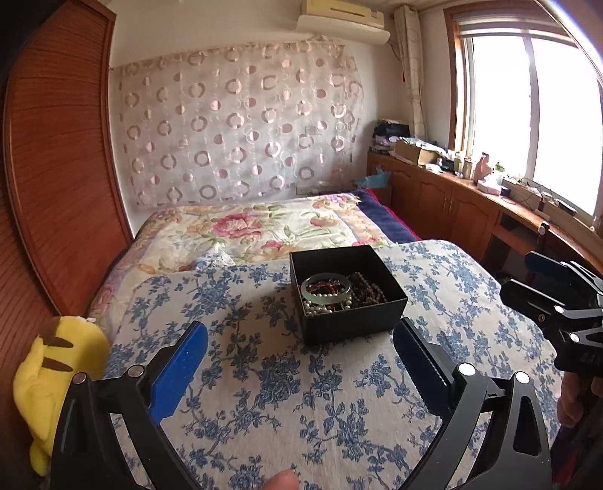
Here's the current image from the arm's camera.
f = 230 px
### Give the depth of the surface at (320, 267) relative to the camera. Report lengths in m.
approximately 0.350 m

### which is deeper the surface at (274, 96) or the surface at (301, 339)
the surface at (274, 96)

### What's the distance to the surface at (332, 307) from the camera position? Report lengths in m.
approximately 0.300 m

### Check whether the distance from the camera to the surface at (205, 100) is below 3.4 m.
yes

